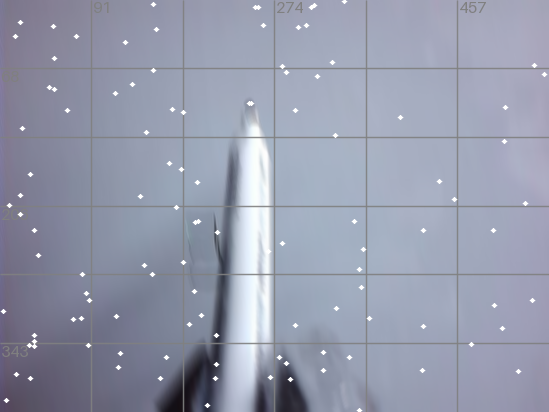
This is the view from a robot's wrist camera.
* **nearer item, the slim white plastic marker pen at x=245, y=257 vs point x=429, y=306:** slim white plastic marker pen at x=245, y=257
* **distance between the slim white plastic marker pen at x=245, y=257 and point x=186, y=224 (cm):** 28.5
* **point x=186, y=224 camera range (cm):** 38.2
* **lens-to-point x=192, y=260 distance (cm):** 39.1
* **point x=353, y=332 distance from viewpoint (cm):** 35.8
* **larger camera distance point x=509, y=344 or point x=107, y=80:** point x=107, y=80
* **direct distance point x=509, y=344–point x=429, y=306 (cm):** 6.8
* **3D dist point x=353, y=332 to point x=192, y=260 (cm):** 17.0
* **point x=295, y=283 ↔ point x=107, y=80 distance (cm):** 27.8
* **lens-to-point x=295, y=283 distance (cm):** 36.0
